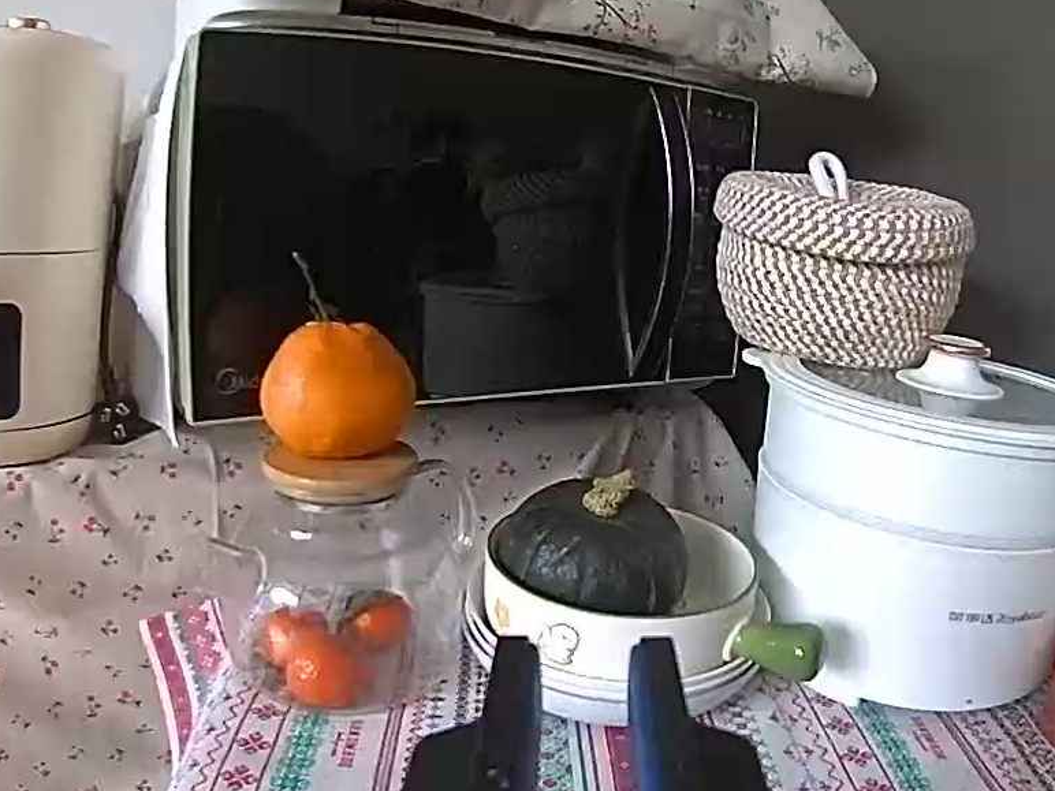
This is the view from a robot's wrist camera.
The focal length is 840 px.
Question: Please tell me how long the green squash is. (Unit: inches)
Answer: 4.0 inches.

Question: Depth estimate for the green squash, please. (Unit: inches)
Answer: 16.5 inches.

